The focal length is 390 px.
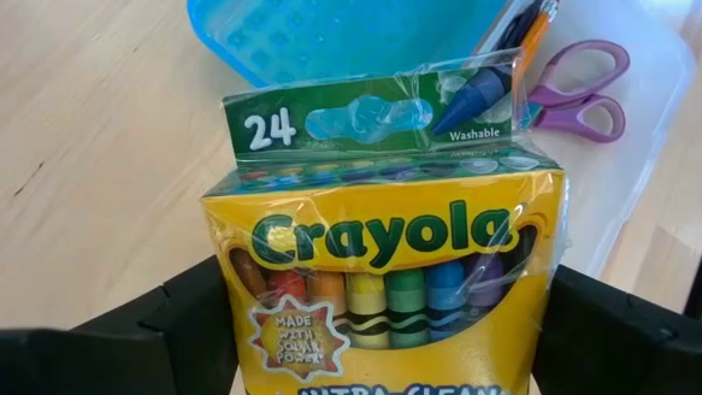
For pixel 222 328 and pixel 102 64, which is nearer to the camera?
pixel 222 328

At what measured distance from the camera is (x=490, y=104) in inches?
3.22

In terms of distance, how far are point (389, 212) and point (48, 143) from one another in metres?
0.212

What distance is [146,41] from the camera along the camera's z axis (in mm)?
222

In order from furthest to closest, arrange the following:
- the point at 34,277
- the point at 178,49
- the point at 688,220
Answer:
the point at 688,220
the point at 178,49
the point at 34,277

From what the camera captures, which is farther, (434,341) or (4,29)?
(4,29)

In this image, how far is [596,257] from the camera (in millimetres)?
265

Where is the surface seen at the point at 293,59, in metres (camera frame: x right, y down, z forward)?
(-0.035, -0.083, 0.234)

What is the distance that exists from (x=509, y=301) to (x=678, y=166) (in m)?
0.322

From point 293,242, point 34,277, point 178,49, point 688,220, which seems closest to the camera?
point 293,242

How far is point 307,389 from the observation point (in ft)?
0.273

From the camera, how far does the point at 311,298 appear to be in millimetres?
76

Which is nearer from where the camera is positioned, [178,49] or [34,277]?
[34,277]

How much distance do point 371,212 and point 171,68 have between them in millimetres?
201

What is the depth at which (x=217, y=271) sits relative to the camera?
0.271 ft

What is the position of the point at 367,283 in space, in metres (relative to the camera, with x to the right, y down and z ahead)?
(0.003, 0.016, 0.075)

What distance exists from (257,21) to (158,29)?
5.7cm

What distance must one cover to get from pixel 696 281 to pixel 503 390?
0.305m

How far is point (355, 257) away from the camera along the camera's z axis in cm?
7.4

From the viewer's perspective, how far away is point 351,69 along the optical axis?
239mm

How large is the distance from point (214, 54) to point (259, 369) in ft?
0.650

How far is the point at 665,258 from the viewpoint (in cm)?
28.1

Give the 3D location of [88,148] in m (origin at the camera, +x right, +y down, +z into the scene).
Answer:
(-0.140, -0.026, 0.205)
